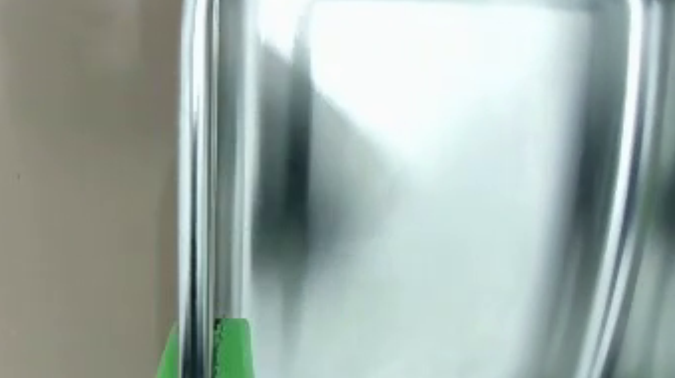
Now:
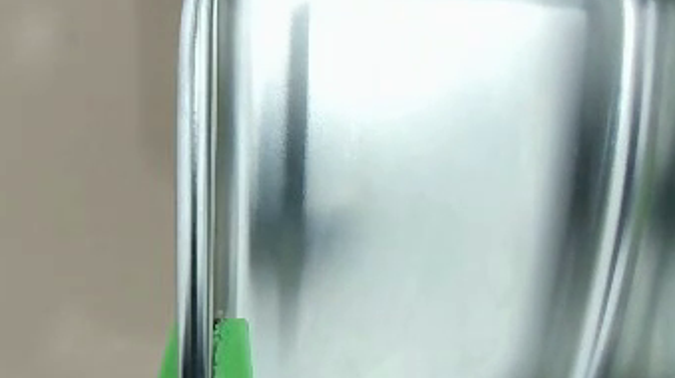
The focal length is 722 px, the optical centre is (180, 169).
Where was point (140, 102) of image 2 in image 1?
[93, 232]
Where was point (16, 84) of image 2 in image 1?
out of view
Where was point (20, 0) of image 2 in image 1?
out of view
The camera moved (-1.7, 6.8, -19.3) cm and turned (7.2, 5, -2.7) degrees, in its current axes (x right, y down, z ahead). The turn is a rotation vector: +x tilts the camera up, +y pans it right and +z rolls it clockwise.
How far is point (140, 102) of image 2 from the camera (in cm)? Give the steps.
Same point in image 1: (93, 232)
Lens distortion: small
Without the rotation = (93, 232) rotated by (-7.2, -5, 2.7) degrees = (21, 321)
Parallax in y = 321 - 102 = 219 px
Pixels from centre = 321 - 169 = 152 px
Depth = (focal length × move down - pixels from centre × move ahead) / parallax = (722 × 6.8 - 152 × (-19.3)) / 219 = (4909.6 - (-2933.6)) / 219 = 7843.2 / 219 = 35.8 cm
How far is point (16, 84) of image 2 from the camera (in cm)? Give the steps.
Same point in image 1: out of view, so can't triangulate
Depth ≈ 35.3 cm
